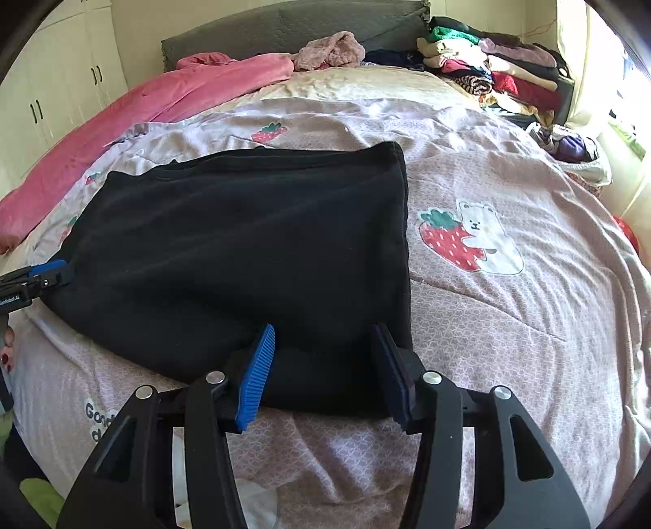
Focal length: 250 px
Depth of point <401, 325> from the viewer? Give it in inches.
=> About 4.7 in.
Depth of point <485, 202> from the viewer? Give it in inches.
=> About 7.9 in.
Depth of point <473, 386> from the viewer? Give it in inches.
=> About 3.9 in.
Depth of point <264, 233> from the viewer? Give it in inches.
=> About 6.1 in.
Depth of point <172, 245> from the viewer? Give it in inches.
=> About 6.3 in.
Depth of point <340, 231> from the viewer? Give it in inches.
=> About 6.1 in.
